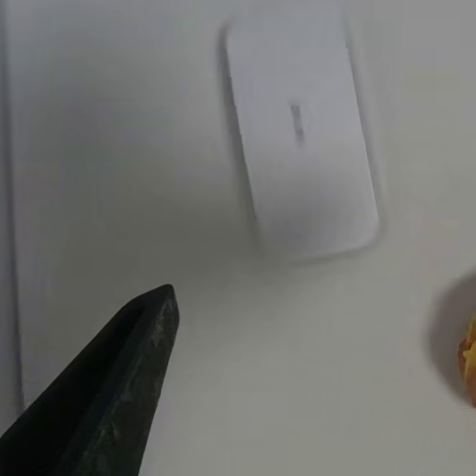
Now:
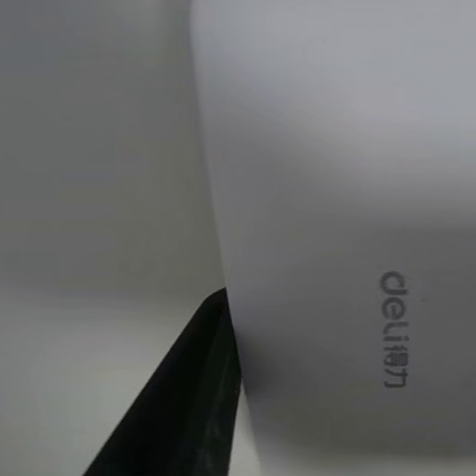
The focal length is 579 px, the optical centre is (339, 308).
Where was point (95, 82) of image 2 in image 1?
[203, 96]
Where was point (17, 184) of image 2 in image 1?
[167, 141]
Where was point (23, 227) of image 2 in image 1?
[167, 159]
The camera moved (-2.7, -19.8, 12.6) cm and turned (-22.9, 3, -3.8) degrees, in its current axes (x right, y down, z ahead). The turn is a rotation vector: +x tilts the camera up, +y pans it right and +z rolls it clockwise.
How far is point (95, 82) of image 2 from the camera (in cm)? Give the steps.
In image 1: (203, 96)
Lens distortion: small
Corrected for the turn = (203, 96) rotated by (22.9, -3, 3.8) degrees = (153, -253)
Disparity in y = -253 - 82 = -335 px
Pixels from centre = -253 - 308 = -561 px
Depth = (focal length * move down - pixels from centre * move ahead) / disparity = (579 * (-19.8) - (-561) * 12.6) / (-335) = (-11464.2 - (-7068.6)) / (-335) = -4395.6 / (-335) = 13.1 cm
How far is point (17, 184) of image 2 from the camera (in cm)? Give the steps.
In image 1: (167, 141)
Lens distortion: small
Corrected for the turn = (167, 141) rotated by (22.9, -3, 3.8) degrees = (110, -185)
Disparity in y = -185 - 184 = -369 px
Pixels from centre = -185 - 308 = -493 px
Depth = (focal length * move down - pixels from centre * move ahead) / disparity = (579 * (-19.8) - (-493) * 12.6) / (-369) = (-11464.2 - (-6211.8)) / (-369) = -5252.4 / (-369) = 14.2 cm
